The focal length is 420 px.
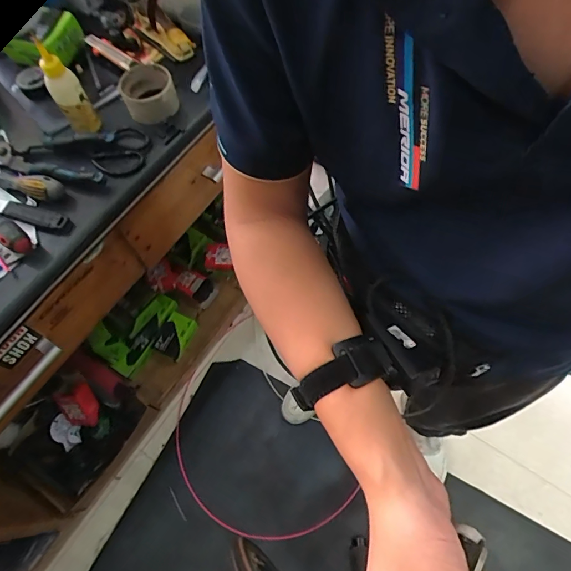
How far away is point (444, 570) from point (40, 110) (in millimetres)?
844

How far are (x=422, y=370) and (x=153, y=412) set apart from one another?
3.225 feet

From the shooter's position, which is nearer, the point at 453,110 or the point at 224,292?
the point at 453,110

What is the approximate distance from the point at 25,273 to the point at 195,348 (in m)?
0.758

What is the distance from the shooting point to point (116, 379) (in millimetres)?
1237

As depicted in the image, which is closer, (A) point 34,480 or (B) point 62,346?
(B) point 62,346

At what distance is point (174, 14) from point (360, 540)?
134.2cm

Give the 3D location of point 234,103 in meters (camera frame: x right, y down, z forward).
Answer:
(-0.037, -0.131, 0.305)

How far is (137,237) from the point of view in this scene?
73.3 centimetres

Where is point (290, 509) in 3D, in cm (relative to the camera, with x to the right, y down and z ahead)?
(1.3, 62.2, 118.0)

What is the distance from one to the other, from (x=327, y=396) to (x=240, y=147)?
0.198 m

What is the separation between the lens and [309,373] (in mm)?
313

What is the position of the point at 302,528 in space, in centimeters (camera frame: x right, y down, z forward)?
(4.6, 66.4, 115.9)

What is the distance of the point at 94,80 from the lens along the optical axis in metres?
0.734

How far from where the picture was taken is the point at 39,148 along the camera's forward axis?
665 millimetres

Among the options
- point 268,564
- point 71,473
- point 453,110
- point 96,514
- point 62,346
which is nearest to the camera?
point 453,110

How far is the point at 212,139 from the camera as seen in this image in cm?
74.9

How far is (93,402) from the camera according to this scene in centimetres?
110.0

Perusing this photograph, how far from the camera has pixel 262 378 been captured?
1.378 metres

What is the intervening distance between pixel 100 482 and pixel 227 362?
1.617ft

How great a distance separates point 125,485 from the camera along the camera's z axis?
1.238 metres

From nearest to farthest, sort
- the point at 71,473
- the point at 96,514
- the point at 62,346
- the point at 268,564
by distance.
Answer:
the point at 62,346
the point at 268,564
the point at 71,473
the point at 96,514

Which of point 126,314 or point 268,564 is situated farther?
point 126,314
